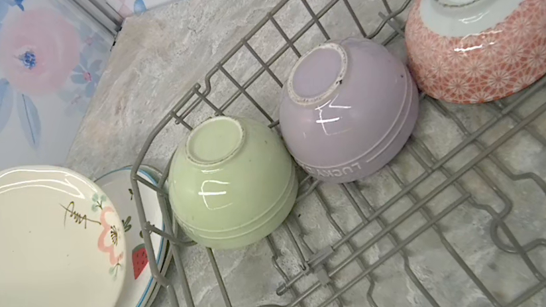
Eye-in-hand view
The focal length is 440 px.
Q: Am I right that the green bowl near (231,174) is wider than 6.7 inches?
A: no
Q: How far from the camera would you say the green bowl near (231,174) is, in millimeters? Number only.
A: 342
